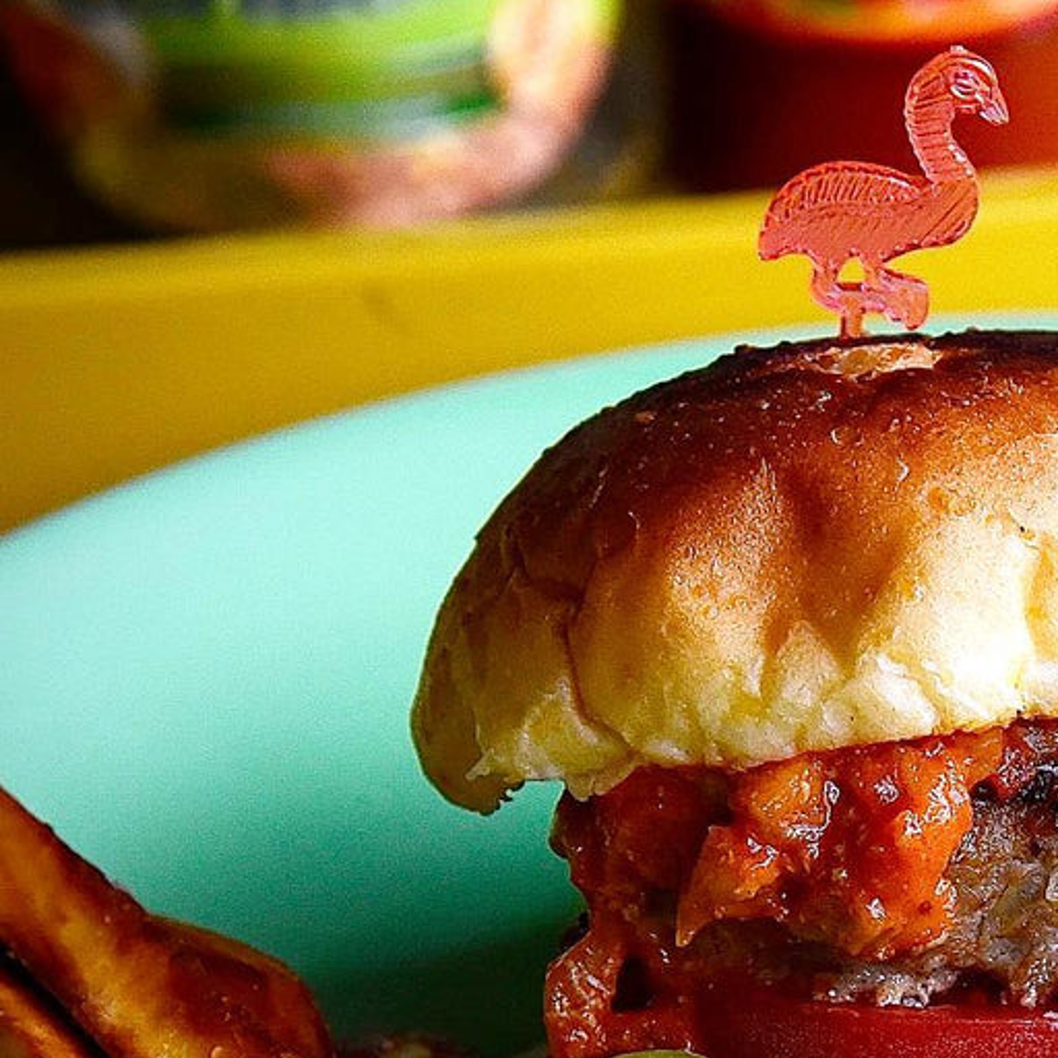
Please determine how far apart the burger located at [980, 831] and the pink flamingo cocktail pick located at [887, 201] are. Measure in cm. 6.4 centimetres.
